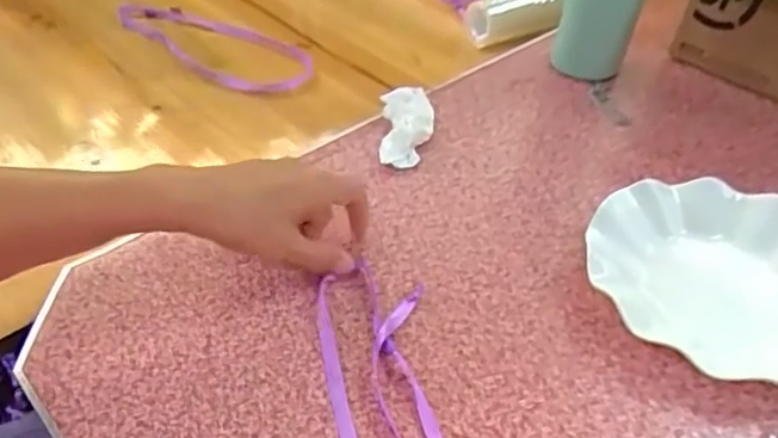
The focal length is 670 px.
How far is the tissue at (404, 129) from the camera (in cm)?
58.8
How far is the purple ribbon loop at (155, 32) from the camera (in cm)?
77.3
